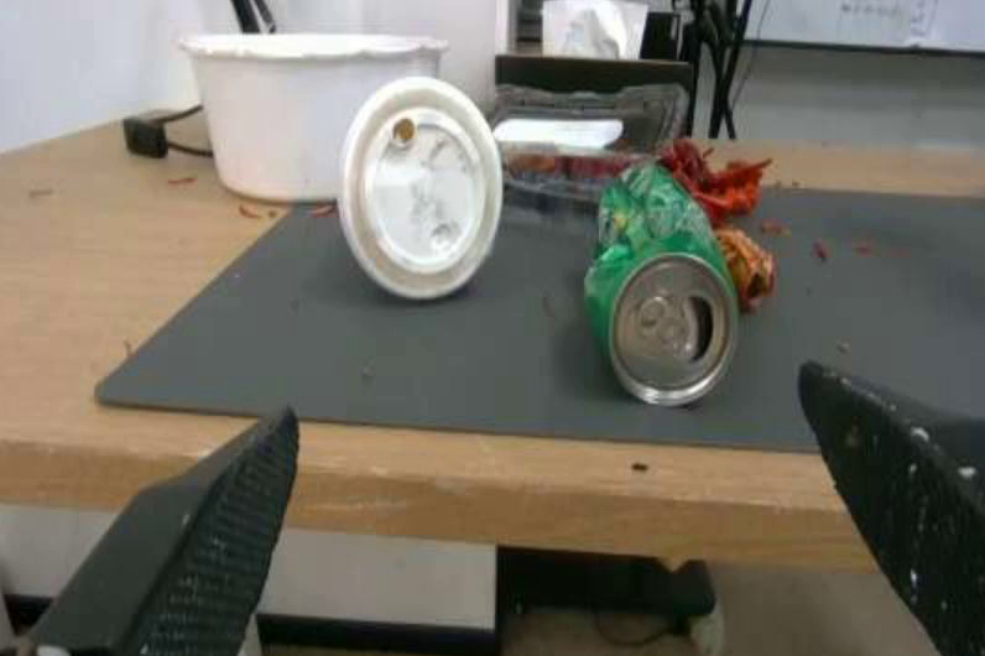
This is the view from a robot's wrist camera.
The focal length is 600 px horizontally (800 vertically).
What's the as-the-crow-flies distance from the white lid near [422, 175] to the can near [662, 301]?

Just about 142 millimetres.

Is the white lid near [422, 175]'s width bigger than 200 millimetres? (Y/N)

N

Say which is more distant from the camera: the white lid near [422, 175] or the can near [662, 301].

The more distant is the white lid.

